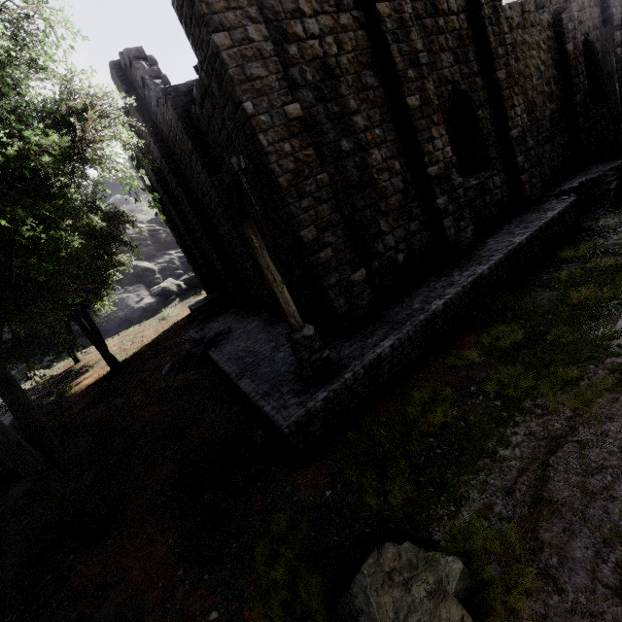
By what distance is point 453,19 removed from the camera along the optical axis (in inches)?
393

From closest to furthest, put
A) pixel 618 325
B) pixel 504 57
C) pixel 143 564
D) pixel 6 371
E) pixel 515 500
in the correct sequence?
pixel 515 500, pixel 143 564, pixel 618 325, pixel 6 371, pixel 504 57

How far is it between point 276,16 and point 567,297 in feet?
31.5

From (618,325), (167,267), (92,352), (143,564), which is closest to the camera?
(143,564)

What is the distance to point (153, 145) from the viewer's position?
1511cm

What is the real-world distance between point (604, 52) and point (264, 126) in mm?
14730

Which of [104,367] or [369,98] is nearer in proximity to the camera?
[369,98]

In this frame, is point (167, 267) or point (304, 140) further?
point (167, 267)

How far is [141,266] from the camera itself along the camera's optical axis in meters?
32.7

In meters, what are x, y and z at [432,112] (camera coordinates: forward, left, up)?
(9.32, -3.66, 5.96)

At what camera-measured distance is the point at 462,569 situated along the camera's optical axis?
3289mm

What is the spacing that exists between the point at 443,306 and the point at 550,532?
16.8 feet

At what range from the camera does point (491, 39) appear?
10438mm

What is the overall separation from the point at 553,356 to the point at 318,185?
20.5 feet

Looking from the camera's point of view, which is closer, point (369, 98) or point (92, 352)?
point (369, 98)

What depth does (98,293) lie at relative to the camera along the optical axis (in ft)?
65.2

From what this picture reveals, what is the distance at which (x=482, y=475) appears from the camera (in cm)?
429

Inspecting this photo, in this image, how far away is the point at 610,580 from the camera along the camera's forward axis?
2924mm

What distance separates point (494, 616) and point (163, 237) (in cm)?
4038

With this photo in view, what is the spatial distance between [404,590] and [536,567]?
1.38 meters

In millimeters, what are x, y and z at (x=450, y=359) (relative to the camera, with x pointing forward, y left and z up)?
(6961, -3122, -1077)

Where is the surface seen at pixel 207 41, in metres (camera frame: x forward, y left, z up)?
(6.68, 2.22, 5.79)

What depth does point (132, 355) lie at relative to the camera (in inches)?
744
